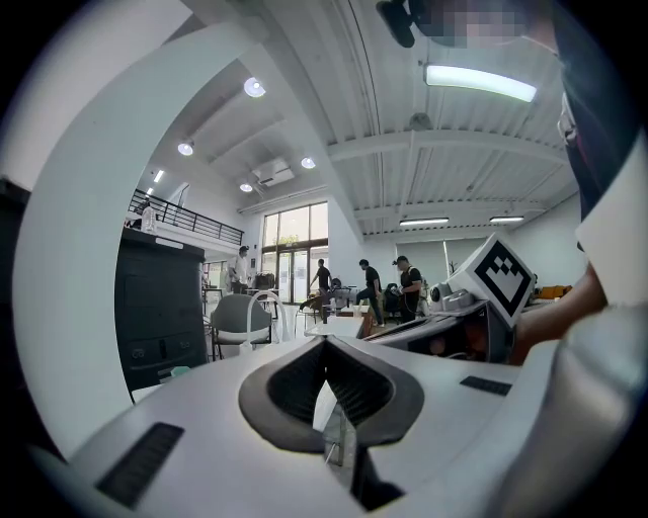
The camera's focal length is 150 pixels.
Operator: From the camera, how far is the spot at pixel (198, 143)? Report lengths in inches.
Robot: Estimated at 134.4 inches.
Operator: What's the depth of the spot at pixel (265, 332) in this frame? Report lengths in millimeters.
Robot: I'd estimate 1182 millimeters.
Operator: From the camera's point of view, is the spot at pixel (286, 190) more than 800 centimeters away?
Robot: no
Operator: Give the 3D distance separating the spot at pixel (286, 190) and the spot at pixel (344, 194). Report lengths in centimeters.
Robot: roughly 405.8 centimeters
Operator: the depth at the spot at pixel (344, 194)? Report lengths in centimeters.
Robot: I'd estimate 246.2 centimeters.
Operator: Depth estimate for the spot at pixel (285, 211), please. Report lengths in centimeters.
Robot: Its depth is about 650.3 centimeters.
